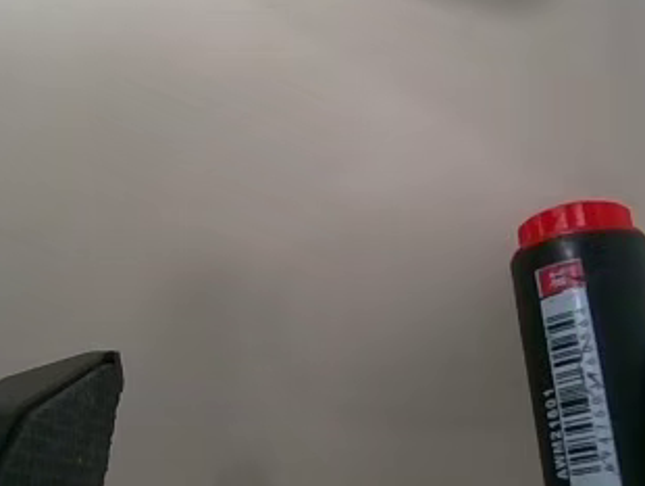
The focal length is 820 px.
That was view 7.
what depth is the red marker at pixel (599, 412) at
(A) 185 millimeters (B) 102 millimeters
B
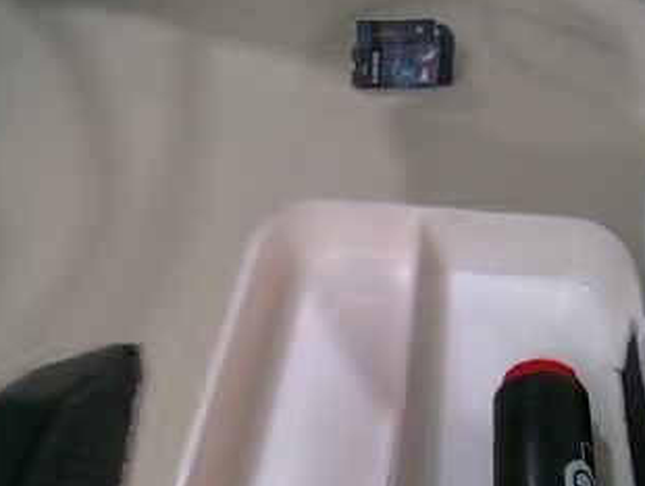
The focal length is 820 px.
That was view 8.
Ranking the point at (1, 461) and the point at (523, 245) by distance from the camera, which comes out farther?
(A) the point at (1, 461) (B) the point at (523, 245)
B
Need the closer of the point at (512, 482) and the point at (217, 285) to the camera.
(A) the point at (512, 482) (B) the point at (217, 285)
A
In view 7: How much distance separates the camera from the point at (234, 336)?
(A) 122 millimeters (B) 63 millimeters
A
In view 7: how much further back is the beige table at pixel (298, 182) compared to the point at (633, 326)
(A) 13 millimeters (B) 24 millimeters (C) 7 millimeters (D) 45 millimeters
B
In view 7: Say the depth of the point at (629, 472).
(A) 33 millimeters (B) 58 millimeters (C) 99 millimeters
C
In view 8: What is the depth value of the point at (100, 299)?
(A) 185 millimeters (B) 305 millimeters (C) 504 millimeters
A
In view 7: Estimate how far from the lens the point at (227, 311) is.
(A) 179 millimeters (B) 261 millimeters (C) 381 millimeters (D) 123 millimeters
D
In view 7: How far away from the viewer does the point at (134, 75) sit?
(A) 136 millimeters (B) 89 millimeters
A
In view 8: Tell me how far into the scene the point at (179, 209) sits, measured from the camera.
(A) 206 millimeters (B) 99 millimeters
A
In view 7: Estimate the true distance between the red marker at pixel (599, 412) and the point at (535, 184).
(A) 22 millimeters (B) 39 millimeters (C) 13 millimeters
B
